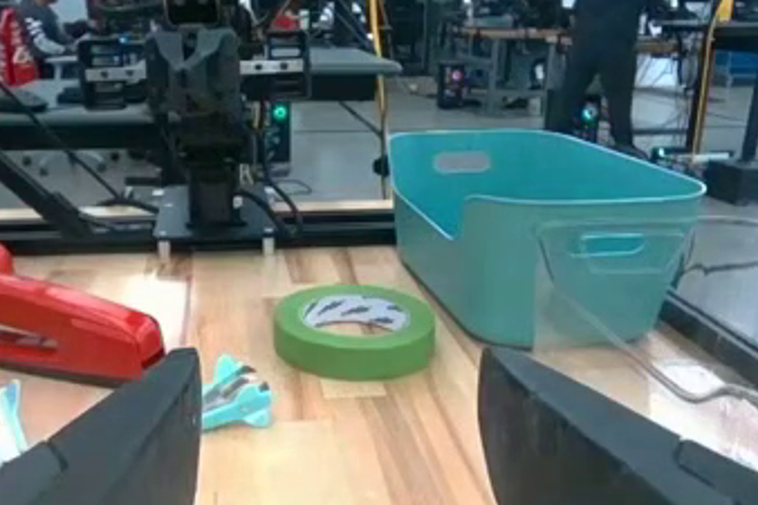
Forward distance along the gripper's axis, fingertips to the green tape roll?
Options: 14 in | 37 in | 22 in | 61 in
14 in

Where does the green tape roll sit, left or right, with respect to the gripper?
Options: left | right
right

